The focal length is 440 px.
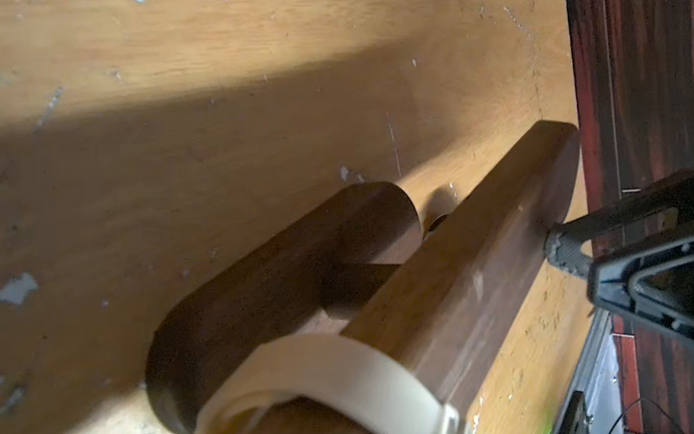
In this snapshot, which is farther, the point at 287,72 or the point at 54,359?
the point at 287,72

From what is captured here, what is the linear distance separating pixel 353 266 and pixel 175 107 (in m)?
0.07

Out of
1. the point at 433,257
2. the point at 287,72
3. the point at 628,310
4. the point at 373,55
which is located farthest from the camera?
the point at 373,55

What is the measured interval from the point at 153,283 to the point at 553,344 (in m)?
0.40

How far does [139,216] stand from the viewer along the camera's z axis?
0.467 feet

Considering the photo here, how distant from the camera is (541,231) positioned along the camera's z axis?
16.4 cm

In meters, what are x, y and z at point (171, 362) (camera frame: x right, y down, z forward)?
(-0.047, 0.039, 0.135)

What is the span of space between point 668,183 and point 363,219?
0.439 ft

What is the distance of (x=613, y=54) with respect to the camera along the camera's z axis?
0.51 meters

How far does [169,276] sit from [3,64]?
0.06 metres

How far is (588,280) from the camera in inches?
5.82

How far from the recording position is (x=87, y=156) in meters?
0.13

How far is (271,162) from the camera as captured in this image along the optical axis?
177 millimetres

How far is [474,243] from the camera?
0.402 feet

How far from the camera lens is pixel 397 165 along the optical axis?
236mm

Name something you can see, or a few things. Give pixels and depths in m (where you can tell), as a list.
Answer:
- white watch (332, 380)
- bar (469, 266): 0.114 m

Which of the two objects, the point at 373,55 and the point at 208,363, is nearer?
the point at 208,363

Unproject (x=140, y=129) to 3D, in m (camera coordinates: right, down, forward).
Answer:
(-0.057, -0.023, 0.144)
